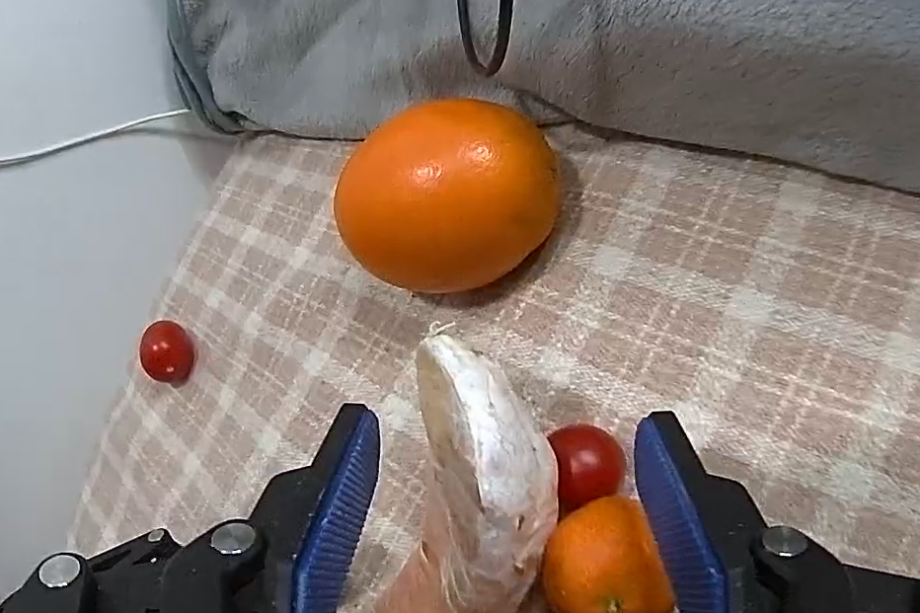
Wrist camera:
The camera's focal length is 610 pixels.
Estimate the large orange at column 447, row 194's real width, not how big it looks in the image. In centimetres, please.
=> about 7.3 centimetres
What is the depth value of the grey fleece blanket at column 804, row 12, in centimetres?
=> about 13.1 centimetres
